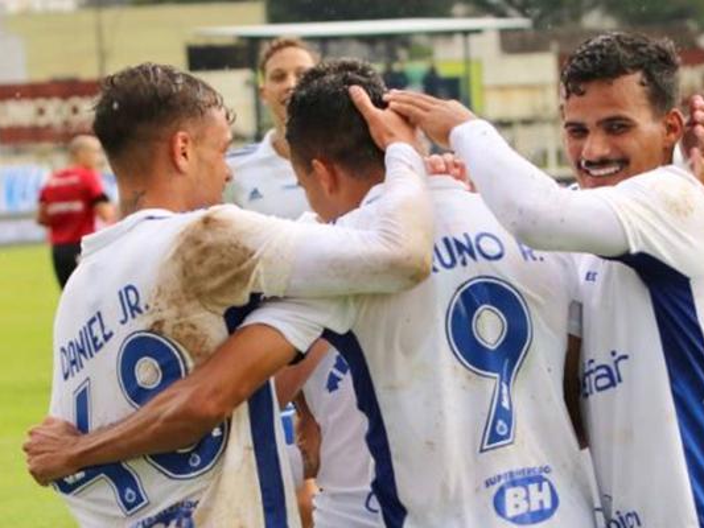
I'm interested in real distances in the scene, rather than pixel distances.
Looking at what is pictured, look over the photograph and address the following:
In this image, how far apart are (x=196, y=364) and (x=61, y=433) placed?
474 millimetres

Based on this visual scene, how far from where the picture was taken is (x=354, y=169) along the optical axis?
774 cm

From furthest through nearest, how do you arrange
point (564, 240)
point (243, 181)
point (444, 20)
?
point (444, 20) > point (243, 181) > point (564, 240)

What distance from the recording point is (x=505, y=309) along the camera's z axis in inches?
298

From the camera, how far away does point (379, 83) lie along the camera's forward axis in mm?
7809

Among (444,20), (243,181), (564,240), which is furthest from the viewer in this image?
(444,20)

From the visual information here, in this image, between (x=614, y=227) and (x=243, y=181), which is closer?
(x=614, y=227)

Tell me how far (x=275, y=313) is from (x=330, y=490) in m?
1.80

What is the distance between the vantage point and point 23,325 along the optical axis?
4099 centimetres

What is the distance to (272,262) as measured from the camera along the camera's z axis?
7.33 m

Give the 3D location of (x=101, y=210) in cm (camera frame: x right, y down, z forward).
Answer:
(-259, -55, 3661)

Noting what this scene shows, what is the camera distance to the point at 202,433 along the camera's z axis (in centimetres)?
738

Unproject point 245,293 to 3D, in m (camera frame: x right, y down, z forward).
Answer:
(-0.22, 0.06, 7.38)

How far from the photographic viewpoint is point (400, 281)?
24.1ft

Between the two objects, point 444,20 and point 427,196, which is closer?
point 427,196

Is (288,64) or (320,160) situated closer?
(320,160)

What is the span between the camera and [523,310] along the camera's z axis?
299 inches

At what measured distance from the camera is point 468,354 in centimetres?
756

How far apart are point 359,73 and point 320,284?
67 cm

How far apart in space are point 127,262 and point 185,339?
242 millimetres

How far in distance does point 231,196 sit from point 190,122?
21.5 feet

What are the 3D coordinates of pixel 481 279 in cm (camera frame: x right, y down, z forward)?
(28, 3, 757)

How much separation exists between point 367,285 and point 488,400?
42cm
